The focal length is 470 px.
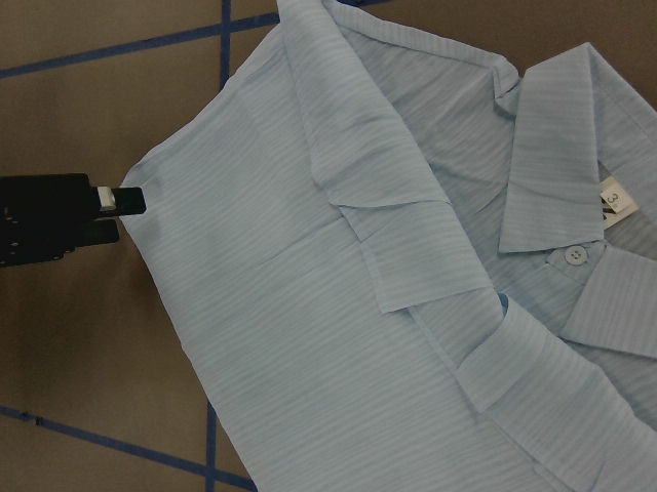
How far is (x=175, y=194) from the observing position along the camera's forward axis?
0.425 meters

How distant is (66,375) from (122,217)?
187 mm

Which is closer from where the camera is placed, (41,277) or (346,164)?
(346,164)

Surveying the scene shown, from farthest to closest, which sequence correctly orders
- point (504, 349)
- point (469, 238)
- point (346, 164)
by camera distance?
point (346, 164)
point (469, 238)
point (504, 349)

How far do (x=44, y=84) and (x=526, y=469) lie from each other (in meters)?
0.572

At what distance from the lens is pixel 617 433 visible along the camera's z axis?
0.274 metres

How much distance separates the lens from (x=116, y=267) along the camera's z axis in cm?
46.2

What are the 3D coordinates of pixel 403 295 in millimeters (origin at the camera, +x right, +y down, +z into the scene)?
(53, 36, 337)

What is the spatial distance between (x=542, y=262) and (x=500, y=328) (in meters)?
0.053

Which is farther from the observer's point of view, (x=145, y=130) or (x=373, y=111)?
(x=145, y=130)

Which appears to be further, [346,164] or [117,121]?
[117,121]

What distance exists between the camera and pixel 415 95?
341 millimetres

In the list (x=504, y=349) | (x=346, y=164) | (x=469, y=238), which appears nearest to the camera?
(x=504, y=349)

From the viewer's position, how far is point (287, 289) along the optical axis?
0.378m

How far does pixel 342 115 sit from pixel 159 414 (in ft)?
1.032

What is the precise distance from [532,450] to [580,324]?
85 millimetres

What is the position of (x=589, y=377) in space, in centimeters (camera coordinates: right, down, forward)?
(15.4, 7.9, 28.0)

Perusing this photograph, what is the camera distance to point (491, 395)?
0.306 metres

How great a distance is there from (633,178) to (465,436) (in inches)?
7.71

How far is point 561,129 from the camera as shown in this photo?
30.0cm

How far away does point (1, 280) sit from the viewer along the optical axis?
53.8 cm

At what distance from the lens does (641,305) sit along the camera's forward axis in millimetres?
280

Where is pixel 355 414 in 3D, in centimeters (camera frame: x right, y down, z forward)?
(1.9, 12.6, 35.2)
